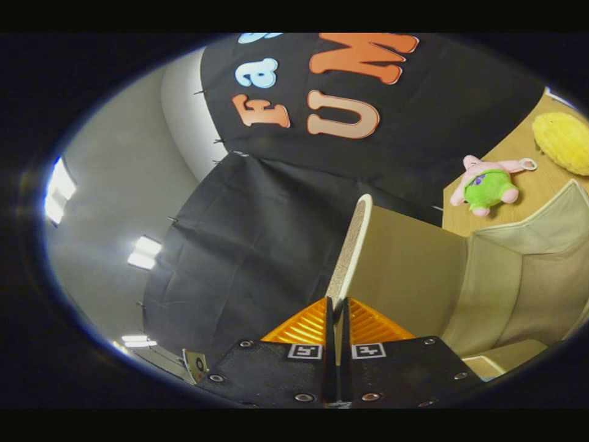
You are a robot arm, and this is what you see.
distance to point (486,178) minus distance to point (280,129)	-64 centimeters.
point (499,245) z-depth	16 centimeters.
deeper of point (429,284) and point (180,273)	Point (180,273).
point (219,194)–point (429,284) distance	109 centimeters.
